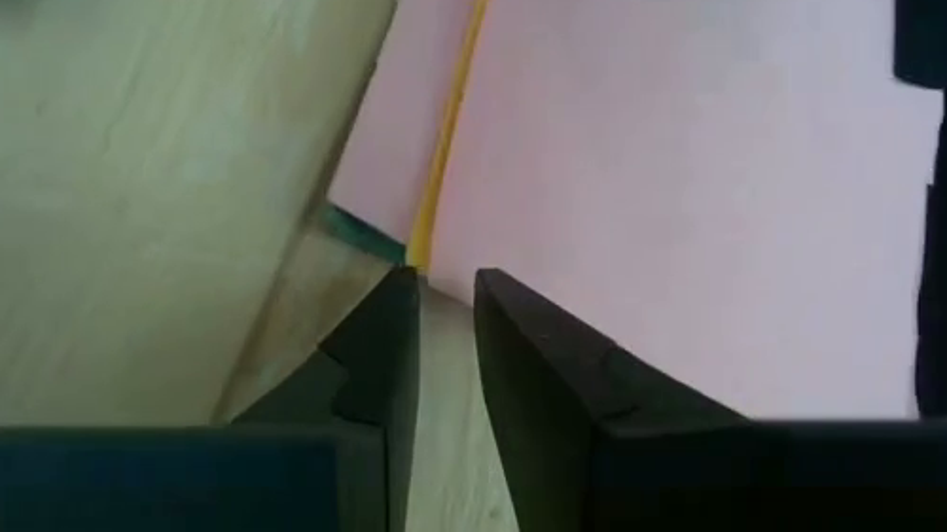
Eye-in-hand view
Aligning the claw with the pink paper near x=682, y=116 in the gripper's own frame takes 7.8 centimetres to the right and 1.2 centimetres up.
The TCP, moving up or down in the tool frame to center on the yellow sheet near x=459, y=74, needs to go 3.3 centimetres up.
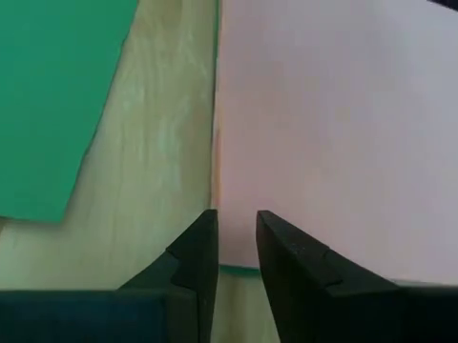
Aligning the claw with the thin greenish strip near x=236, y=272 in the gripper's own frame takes 0.1 centimetres to the left and 2.2 centimetres down.
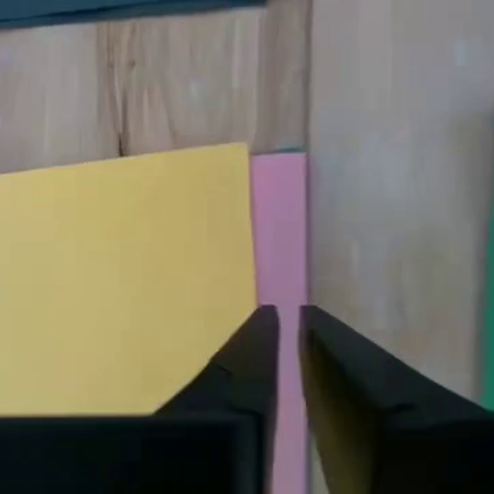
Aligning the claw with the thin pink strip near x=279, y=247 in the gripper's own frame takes 0.2 centimetres to the left and 0.6 centimetres up.
